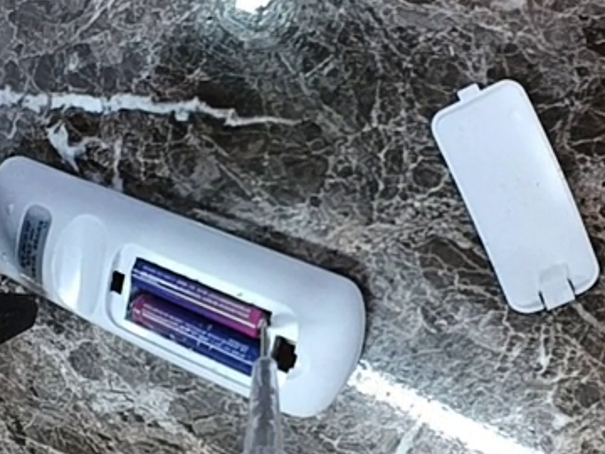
Tell me the distance between the camera and point column 473, row 273.
(A) 6 inches
(B) 11 inches

A

Tell me how far it is between point column 148, row 88 and point column 473, row 273.
(A) 19 inches
(B) 9 inches
(C) 5 inches

C

Find the real distance, not the image one, between point column 394, row 147 and point column 69, row 283.
(A) 2 inches
(B) 4 inches
(C) 1 inch
(D) 8 inches

B

Along the viewing direction, how far away is point column 259, row 211?
(A) 7 inches
(B) 11 inches
(C) 4 inches
(D) 17 inches

A

the depth at point column 370, row 394?
(A) 7 inches
(B) 15 inches

A

Report the depth value at point column 69, row 283.
(A) 4 inches
(B) 2 inches
(C) 7 inches
(D) 12 inches

C

